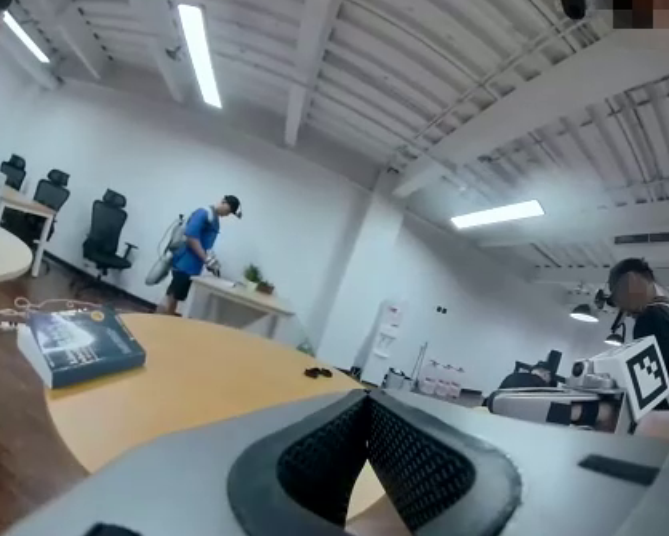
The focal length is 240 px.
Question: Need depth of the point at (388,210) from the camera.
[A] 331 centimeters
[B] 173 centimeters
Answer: A

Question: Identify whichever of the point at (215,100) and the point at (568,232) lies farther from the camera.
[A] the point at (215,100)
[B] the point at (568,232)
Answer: B

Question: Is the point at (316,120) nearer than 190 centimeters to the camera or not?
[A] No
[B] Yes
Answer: A

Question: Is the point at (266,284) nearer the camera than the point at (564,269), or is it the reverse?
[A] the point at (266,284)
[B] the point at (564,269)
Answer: A

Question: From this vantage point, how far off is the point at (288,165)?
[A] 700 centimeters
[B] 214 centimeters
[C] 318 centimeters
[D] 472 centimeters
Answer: C

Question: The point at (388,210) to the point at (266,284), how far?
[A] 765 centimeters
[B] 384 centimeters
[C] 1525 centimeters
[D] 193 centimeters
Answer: D

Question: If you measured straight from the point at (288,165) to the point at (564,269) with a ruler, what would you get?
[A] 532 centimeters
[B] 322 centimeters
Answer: A

